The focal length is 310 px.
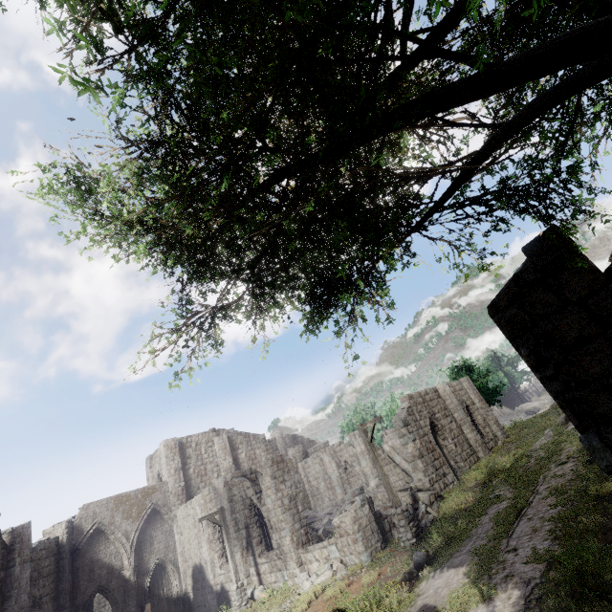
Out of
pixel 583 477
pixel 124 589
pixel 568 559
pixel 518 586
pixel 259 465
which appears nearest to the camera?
pixel 568 559

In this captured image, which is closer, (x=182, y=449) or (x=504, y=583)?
(x=504, y=583)

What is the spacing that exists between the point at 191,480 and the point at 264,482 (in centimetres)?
1528

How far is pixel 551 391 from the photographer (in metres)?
4.06

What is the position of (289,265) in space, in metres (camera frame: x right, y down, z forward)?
(-0.28, -0.68, 5.15)

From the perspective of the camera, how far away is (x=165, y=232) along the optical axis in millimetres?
4523

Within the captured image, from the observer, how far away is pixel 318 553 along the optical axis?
1440 centimetres

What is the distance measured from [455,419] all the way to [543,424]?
6.69 metres

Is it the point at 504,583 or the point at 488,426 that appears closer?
the point at 504,583

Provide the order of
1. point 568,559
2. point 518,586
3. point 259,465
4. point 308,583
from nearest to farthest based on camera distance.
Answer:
point 568,559 → point 518,586 → point 308,583 → point 259,465

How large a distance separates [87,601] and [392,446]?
79.1 ft

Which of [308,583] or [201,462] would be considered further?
[201,462]

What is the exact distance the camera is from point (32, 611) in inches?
661

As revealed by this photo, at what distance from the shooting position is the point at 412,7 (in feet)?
13.8

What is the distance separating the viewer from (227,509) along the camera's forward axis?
19.8m

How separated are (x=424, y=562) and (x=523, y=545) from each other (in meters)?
3.15

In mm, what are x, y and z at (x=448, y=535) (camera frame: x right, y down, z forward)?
(4876, 7844, 10438)

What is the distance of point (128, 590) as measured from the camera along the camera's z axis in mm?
21484

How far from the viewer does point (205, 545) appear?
70.8ft

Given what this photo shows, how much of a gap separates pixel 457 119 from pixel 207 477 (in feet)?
111

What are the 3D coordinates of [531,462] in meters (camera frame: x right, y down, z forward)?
(11.22, 7.79, 15.25)

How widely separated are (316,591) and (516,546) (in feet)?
25.0

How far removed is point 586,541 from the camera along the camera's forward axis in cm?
692
